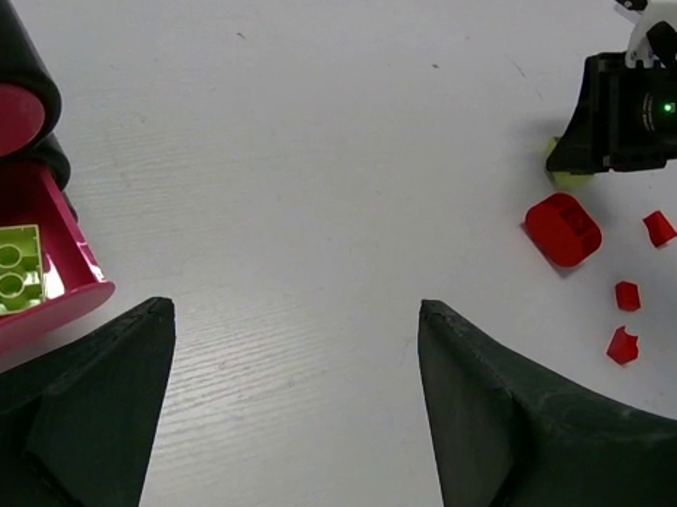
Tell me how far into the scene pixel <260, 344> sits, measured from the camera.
Somewhere near 405 millimetres.
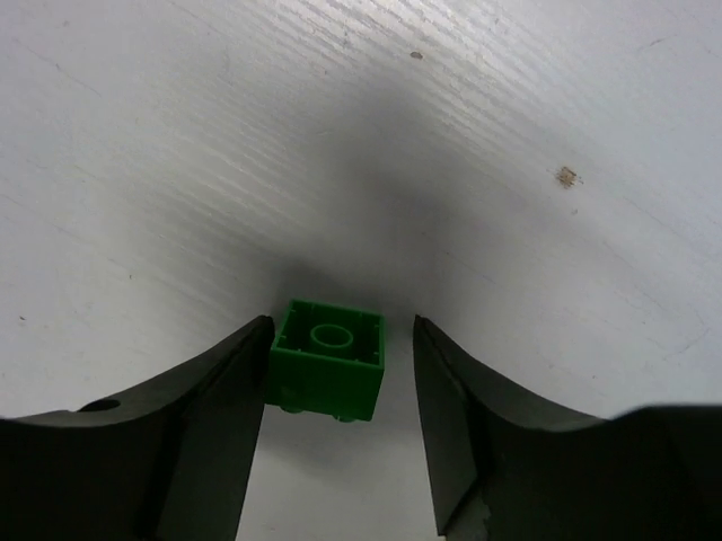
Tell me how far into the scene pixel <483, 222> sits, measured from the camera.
Somewhere near 135 millimetres.
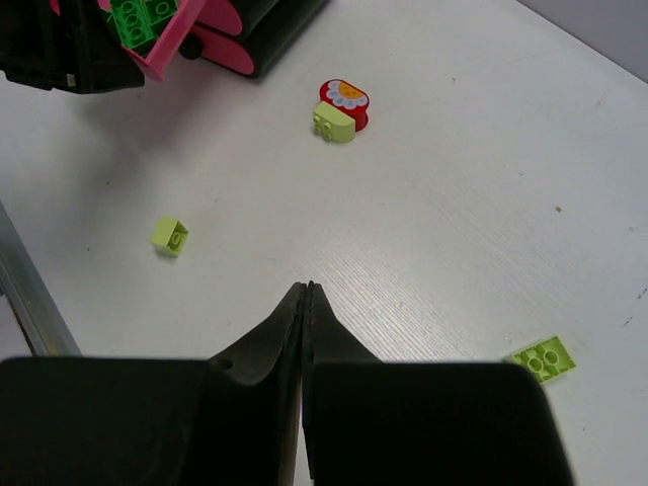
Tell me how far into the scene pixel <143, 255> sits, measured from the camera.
Somewhere near 434 millimetres.
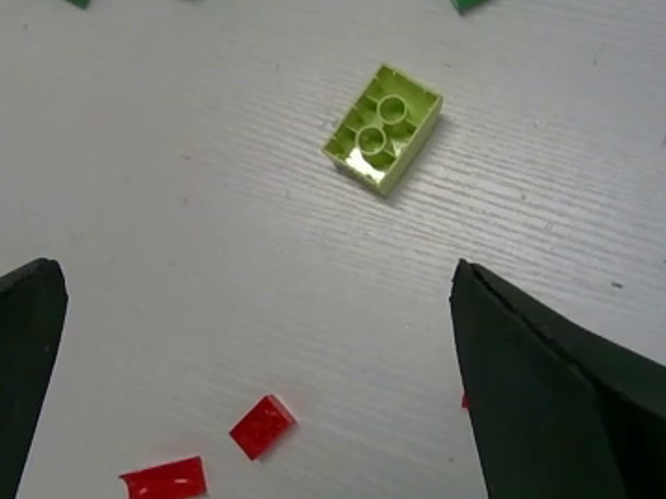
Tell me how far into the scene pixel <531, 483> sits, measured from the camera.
Somewhere near 108 millimetres.
